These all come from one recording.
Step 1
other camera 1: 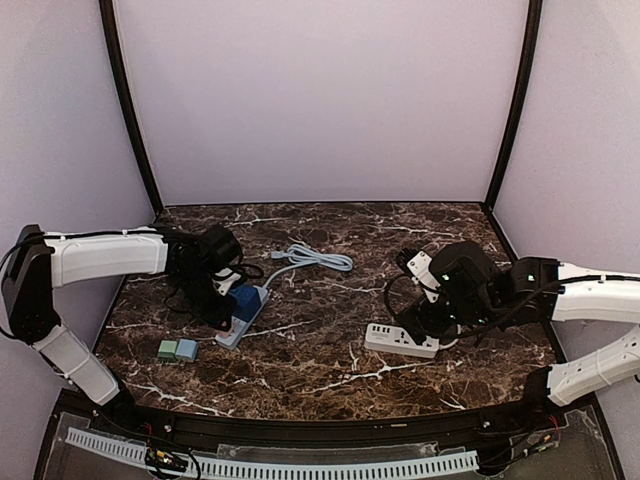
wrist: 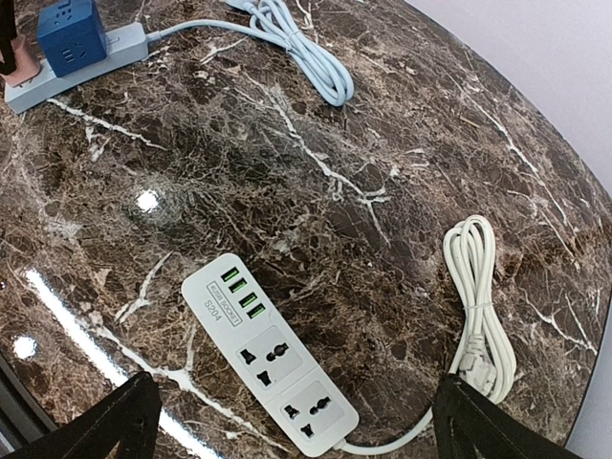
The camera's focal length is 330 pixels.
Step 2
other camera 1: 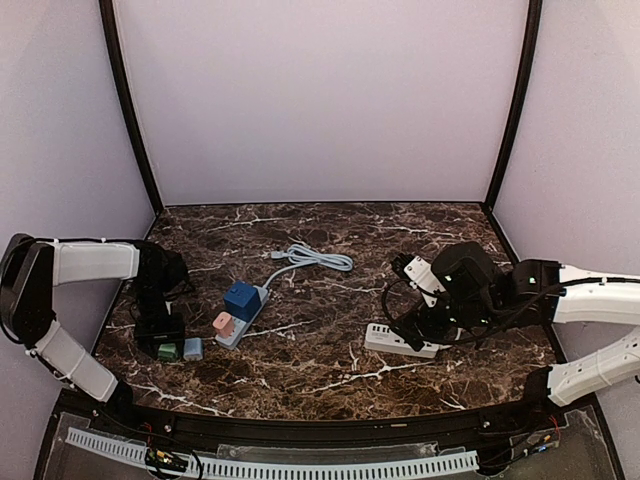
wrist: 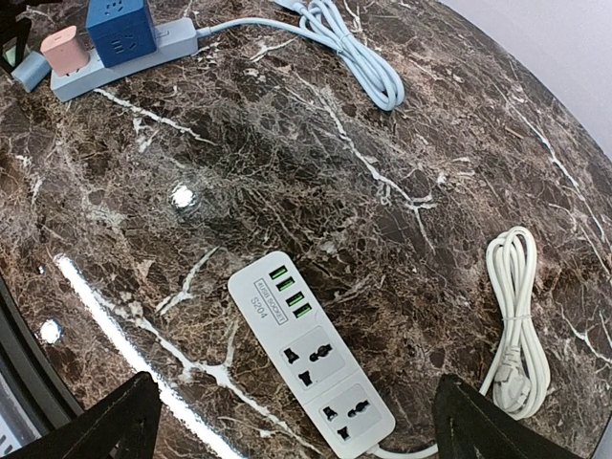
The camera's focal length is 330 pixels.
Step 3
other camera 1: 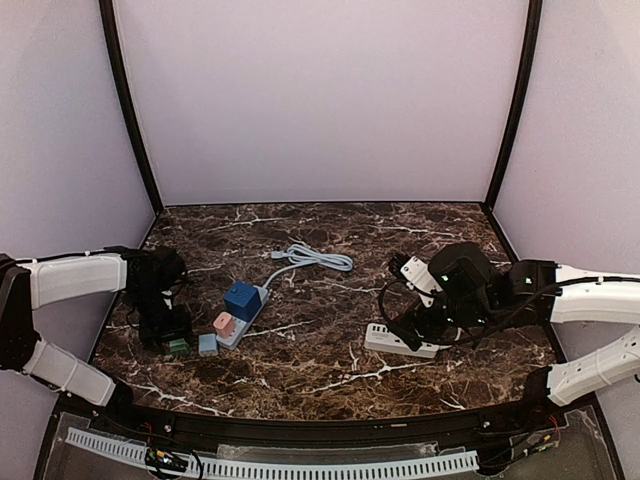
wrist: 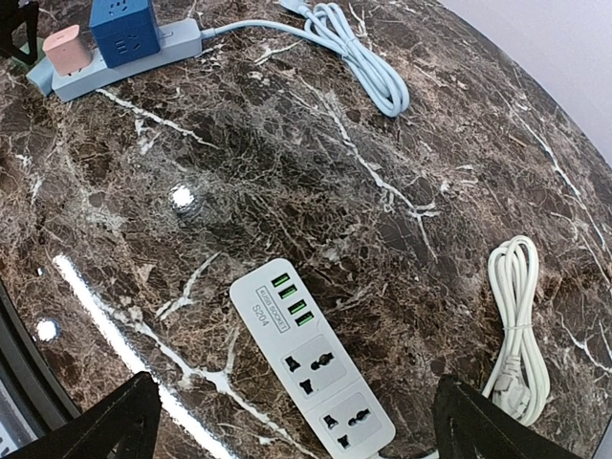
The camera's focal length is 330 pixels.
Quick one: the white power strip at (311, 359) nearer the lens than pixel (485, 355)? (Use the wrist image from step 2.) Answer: Yes.
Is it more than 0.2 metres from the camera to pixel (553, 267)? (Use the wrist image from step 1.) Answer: Yes.
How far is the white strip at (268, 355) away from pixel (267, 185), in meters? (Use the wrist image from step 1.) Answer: I'd say 0.143 metres.
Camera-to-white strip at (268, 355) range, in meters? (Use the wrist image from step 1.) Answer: Close to 0.211 metres.
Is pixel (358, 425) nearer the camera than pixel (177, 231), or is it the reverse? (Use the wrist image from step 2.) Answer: Should be pixel (358, 425).
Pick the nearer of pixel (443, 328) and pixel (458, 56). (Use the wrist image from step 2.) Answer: Pixel (443, 328) is the nearer one.
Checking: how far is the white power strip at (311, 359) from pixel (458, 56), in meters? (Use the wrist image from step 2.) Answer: About 0.420 metres apart.
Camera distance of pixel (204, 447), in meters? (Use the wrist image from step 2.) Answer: Roughly 0.206 metres.
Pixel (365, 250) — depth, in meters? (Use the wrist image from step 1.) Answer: Roughly 0.280 metres.
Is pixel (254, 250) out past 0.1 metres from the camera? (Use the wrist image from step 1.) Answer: Yes.
